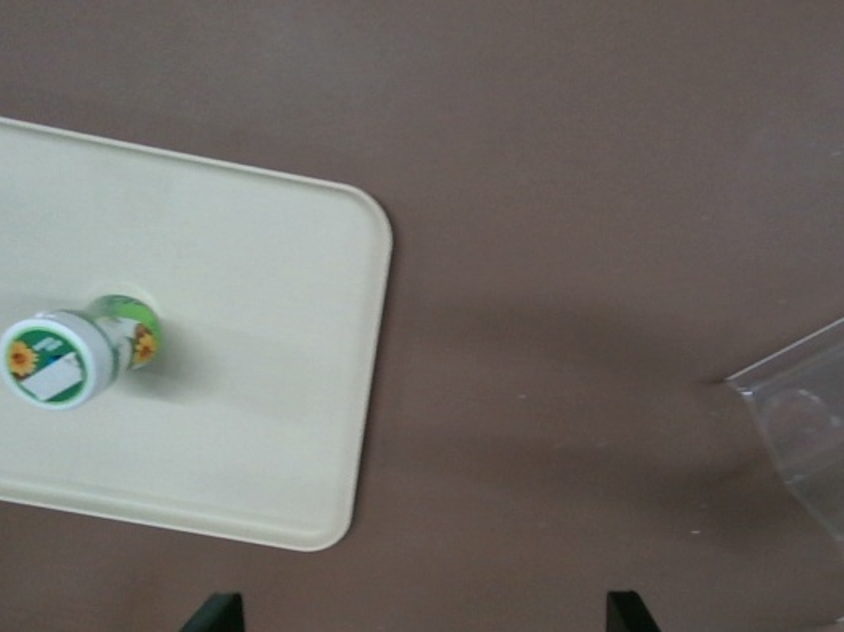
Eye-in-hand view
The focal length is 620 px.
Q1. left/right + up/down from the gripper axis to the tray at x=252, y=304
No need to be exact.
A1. It's 14 cm to the left and 7 cm up in the gripper's frame.

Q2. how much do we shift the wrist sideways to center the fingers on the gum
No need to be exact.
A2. It's 21 cm to the left.

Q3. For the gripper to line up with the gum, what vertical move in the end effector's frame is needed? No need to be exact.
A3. The gum is 5 cm up.

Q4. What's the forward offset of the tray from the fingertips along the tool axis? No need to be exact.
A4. 27 cm more.

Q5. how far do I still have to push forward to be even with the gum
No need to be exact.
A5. Roughly 19 cm ahead of the tips.

